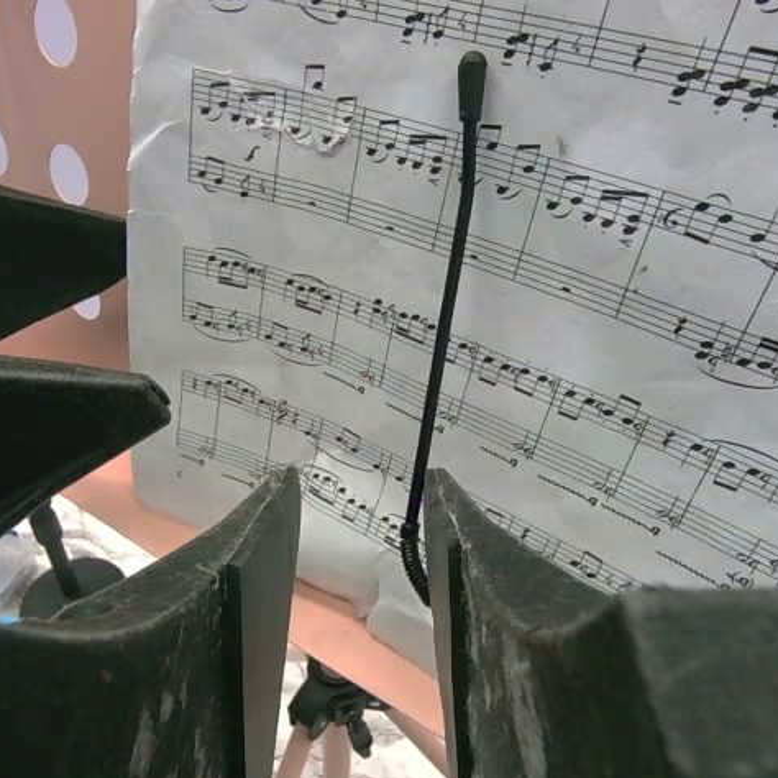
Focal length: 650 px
Query: To place the paper @ column 672, row 393 at the microphone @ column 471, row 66, which direction across the image would it travel, left or right?
Result: Left.
Query: is the microphone down or up from the paper @ column 672, row 393 in the frame
Result: Up.
